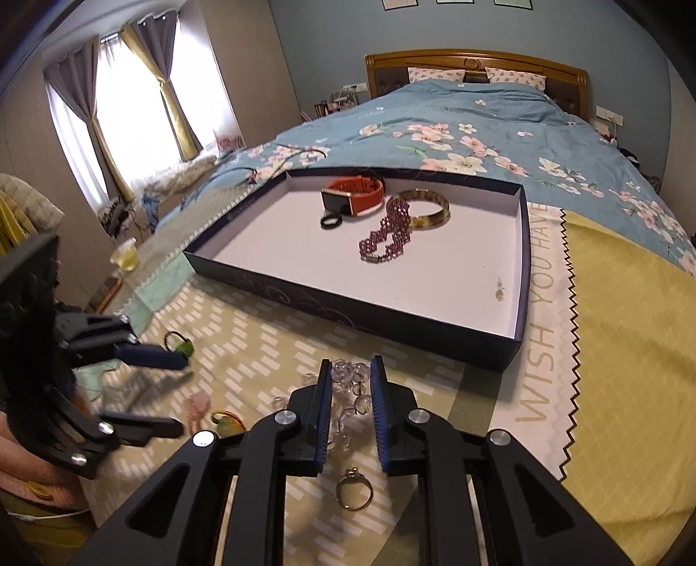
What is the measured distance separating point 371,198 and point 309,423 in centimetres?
22.7

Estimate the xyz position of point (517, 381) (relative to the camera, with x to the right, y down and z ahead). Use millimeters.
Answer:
(94, 45, 123)

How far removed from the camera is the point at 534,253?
0.184 metres

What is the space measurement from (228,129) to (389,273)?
2.691 meters

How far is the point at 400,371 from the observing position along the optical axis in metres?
0.145

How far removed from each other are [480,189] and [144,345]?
326mm

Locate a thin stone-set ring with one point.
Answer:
(355,490)

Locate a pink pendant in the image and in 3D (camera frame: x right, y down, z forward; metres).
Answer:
[195, 407], at (-0.105, 0.072, 0.151)

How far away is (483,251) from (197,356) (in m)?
0.242

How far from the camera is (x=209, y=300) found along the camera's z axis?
0.731 feet

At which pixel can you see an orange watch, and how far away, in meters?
[357,198], 0.247 meters

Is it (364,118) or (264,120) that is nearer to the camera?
(364,118)

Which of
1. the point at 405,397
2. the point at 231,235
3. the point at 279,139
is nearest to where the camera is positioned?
the point at 405,397

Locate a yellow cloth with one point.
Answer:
[630,370]

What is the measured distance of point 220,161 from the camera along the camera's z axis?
1942 millimetres

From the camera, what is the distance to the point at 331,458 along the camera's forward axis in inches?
4.67

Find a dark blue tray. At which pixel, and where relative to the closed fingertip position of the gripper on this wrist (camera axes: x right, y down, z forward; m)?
(391, 325), offset (0.022, -0.024, 0.016)

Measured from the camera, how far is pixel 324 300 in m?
0.161

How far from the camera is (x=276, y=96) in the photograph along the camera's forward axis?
2050 mm

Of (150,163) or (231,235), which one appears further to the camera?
(150,163)

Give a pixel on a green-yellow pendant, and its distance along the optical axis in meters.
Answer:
(226, 422), 0.138 meters

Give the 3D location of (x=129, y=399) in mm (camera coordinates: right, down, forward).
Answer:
(-190, 85, 161)

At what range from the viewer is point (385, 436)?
75mm
